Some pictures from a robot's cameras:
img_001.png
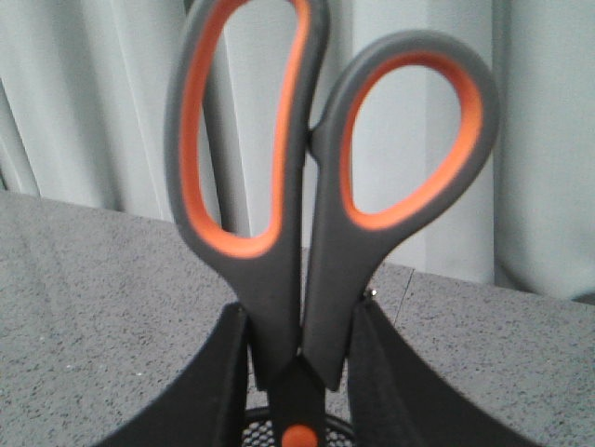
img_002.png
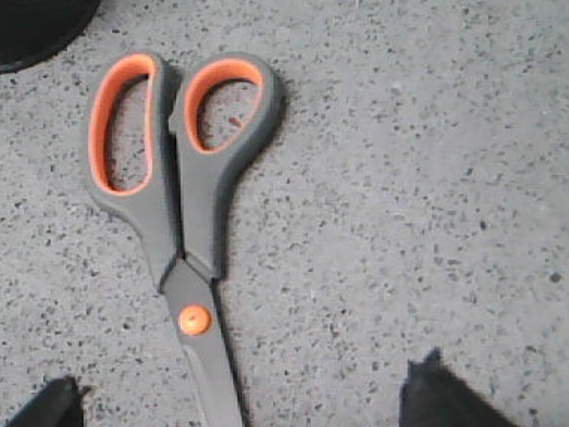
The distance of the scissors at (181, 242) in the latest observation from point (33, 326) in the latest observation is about 6.0 centimetres.
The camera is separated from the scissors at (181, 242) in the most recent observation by 25.0 centimetres.
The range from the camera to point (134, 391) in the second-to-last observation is 30.8 centimetres.
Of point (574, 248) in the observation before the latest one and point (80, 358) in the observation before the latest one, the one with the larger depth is point (574, 248) in the observation before the latest one.
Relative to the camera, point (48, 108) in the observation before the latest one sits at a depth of 52.7 centimetres.
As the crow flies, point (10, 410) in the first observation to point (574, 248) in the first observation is 45.7 centimetres.
